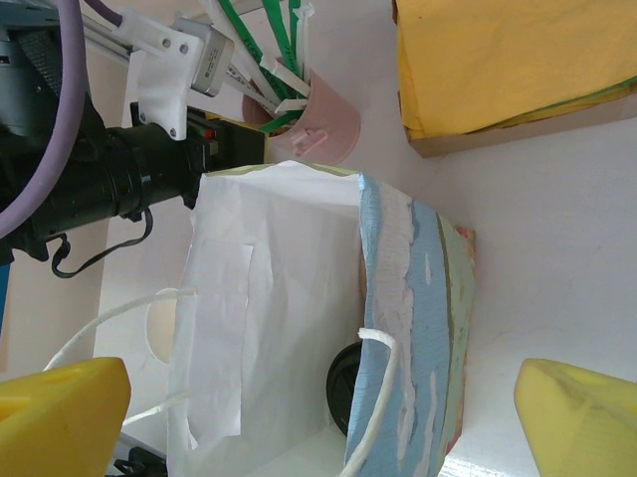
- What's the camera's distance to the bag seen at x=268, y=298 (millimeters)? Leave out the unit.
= 302
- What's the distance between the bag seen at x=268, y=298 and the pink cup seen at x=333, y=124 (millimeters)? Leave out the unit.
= 226
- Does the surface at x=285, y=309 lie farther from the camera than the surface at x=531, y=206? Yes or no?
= No.
